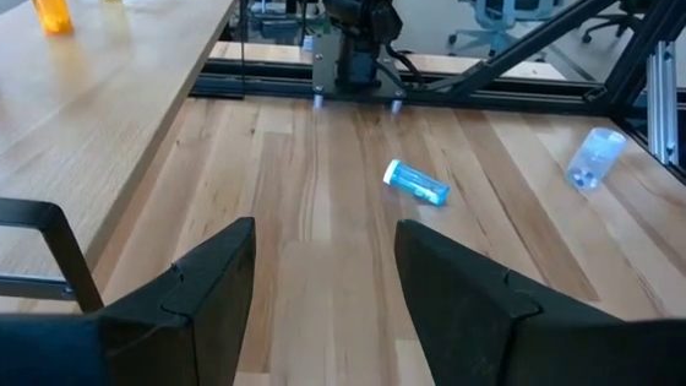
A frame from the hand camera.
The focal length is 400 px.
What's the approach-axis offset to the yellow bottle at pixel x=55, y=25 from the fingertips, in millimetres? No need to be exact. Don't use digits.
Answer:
two hundred forty-five millimetres
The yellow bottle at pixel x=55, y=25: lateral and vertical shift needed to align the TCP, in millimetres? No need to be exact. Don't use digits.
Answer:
left two hundred eight millimetres and up fifty-six millimetres
